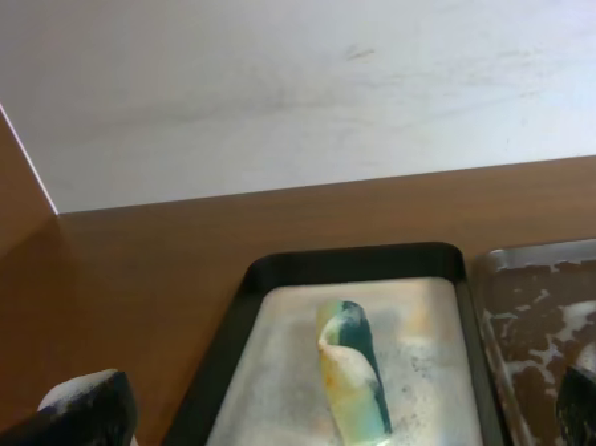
<question>How much approach distance remains between the fingertips and the wet tray at (251, 429) in millimetres?</question>
<answer>129 mm</answer>
<question>What is the lateral distance, with direction, from the gripper tips to the wet tray at (251, 429) in millimetres?</question>
<answer>Left: 64 mm</answer>
<question>For alignment with the wet tray at (251, 429), how much vertical motion in the tool frame does the gripper need in millimetres?</question>
<answer>Down: 165 mm</answer>
